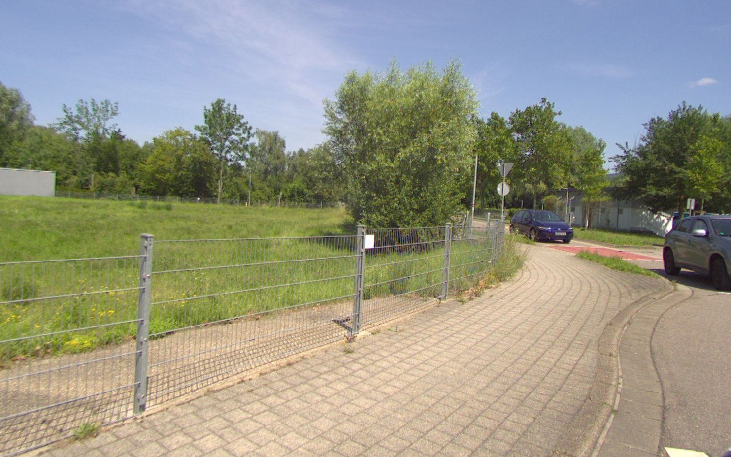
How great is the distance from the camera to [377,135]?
1703 cm

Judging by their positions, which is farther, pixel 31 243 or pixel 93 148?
pixel 93 148

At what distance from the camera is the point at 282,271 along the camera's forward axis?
11.3 meters

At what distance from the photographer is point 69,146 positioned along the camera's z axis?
62327mm

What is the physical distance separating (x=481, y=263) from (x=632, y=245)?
15212 mm

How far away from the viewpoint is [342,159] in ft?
63.2

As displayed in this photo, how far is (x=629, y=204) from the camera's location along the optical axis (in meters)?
48.1

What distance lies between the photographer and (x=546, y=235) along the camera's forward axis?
22.6 meters

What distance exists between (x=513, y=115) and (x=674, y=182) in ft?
49.3

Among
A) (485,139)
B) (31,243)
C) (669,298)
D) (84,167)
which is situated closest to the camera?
(669,298)

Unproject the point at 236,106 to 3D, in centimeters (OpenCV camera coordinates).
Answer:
(-1738, -1580, 6450)

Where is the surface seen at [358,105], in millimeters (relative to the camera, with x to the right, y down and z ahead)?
(-273, -4493, 18416)

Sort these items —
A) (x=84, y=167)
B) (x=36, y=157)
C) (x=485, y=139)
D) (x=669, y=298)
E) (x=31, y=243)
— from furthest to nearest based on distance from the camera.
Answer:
(x=84, y=167) → (x=36, y=157) → (x=485, y=139) → (x=31, y=243) → (x=669, y=298)

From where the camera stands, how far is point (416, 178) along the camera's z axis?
1796cm

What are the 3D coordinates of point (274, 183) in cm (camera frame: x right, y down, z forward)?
(-1447, -690, 7704)

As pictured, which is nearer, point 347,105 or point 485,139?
point 347,105

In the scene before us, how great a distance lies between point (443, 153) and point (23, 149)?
65.5 metres

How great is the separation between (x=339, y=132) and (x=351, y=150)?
3.29 feet

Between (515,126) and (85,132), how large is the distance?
5633 centimetres

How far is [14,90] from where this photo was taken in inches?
2754

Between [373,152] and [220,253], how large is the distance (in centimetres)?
640

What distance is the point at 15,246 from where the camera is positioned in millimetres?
15333

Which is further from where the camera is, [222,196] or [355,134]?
[222,196]
